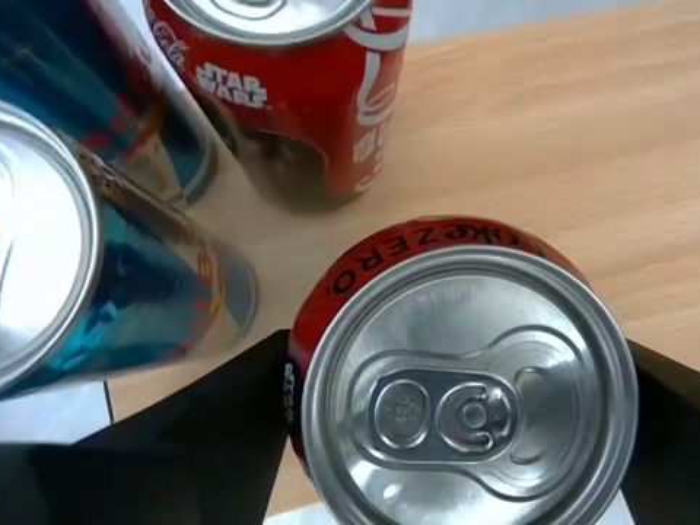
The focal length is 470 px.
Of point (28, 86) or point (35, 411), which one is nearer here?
point (28, 86)

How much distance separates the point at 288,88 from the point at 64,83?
0.053 meters

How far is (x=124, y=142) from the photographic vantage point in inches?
5.78

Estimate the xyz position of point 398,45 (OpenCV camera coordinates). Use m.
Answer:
(0.012, -0.052, 0.113)

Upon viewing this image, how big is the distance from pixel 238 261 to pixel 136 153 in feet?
0.171

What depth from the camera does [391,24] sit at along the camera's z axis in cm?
10.5

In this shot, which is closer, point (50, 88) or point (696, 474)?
point (696, 474)

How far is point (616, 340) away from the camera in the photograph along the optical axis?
7.5 cm

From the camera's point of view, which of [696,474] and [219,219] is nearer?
[696,474]

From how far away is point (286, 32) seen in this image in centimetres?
9.9

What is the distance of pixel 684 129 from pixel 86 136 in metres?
0.256

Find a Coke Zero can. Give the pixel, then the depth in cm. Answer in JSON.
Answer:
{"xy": [460, 394], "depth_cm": 7.7}

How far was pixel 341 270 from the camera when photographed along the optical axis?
0.293 feet

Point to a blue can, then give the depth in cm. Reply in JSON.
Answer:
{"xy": [5, 263], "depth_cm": 7.9}

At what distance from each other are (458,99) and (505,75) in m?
0.028

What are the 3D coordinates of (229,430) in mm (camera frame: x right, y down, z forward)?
(-18, 26, 73)

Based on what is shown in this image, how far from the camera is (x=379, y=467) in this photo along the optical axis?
77 millimetres

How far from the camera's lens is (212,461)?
0.221 ft

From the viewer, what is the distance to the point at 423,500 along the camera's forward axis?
0.251 ft
